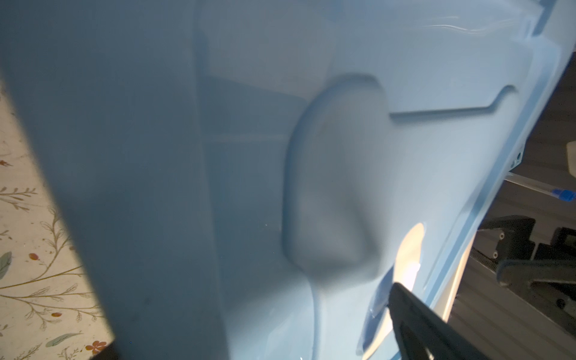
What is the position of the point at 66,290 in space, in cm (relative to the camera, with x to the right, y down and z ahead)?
(-24.4, 11.3, 22.1)

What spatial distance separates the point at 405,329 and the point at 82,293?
1.062ft

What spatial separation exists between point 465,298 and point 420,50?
0.917 m

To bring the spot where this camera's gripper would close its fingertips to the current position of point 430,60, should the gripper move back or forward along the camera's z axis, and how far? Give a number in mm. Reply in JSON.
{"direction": "back", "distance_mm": 17}

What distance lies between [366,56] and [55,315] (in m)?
0.370

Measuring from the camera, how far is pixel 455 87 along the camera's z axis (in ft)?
0.294

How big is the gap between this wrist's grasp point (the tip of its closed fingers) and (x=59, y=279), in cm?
27.7

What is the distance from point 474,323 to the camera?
653mm

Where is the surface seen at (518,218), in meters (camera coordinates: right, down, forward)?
(0.217, 0.034, 0.191)

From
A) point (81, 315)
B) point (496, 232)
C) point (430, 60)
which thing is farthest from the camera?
point (81, 315)

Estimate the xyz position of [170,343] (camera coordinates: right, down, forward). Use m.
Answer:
(-0.048, 0.062, 0.082)

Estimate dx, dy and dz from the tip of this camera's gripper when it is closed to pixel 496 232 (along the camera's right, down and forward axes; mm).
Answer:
(213, -1, 112)

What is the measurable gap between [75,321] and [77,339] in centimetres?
2.6

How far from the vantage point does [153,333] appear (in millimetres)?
70

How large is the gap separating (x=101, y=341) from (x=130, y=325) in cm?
28.8

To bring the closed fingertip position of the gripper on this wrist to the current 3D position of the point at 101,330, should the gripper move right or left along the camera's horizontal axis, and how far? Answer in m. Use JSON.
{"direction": "left", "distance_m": 0.230}

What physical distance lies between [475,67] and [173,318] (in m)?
0.168

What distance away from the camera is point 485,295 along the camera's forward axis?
0.631m

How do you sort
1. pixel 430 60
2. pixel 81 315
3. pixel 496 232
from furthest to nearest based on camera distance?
pixel 81 315 → pixel 496 232 → pixel 430 60

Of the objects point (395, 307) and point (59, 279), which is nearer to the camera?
point (395, 307)

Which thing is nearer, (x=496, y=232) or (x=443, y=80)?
(x=443, y=80)

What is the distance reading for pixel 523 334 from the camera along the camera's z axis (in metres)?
0.558

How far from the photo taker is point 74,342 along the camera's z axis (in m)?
0.240

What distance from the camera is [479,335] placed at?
639mm

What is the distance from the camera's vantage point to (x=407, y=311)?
7.9 centimetres

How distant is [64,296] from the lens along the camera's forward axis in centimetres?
22.3
